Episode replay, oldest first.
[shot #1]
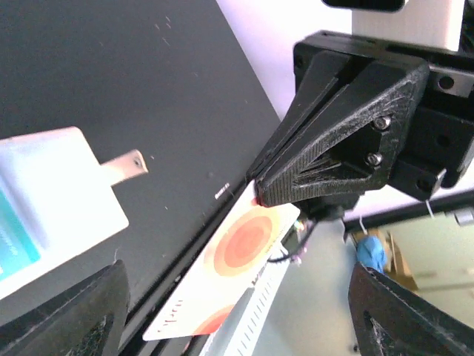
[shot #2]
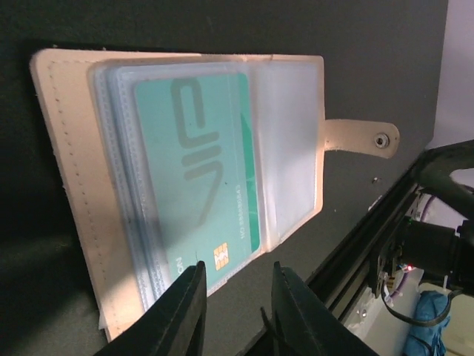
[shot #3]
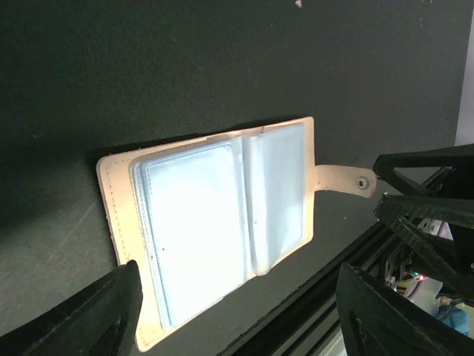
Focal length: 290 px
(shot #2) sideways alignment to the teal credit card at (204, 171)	Left by 14 millimetres.
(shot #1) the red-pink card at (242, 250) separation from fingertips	45 millimetres.
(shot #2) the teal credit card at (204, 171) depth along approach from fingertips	34 millimetres.
